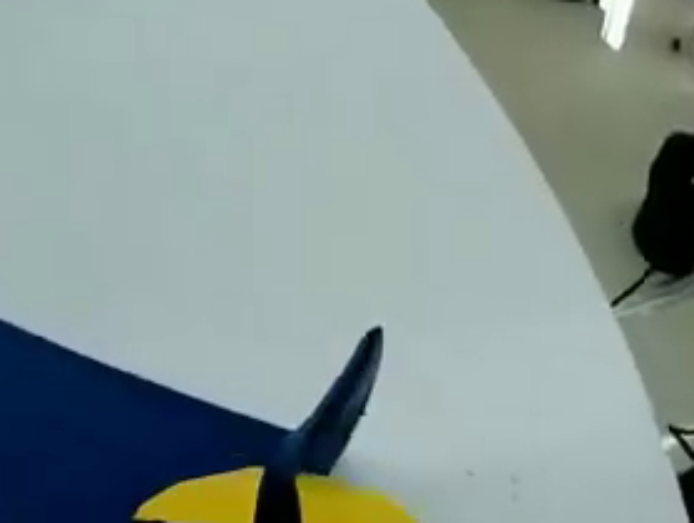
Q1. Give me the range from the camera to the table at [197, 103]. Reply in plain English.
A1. That's 34.2 cm.

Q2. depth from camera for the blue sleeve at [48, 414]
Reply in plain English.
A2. I'd estimate 19.3 cm.

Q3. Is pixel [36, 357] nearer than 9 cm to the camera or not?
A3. no

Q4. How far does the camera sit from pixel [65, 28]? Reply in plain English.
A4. Its depth is about 43.5 cm.

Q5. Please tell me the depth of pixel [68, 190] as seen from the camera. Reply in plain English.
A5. Looks like 28.7 cm.

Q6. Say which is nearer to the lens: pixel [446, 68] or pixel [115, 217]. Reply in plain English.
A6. Pixel [115, 217] is in front.

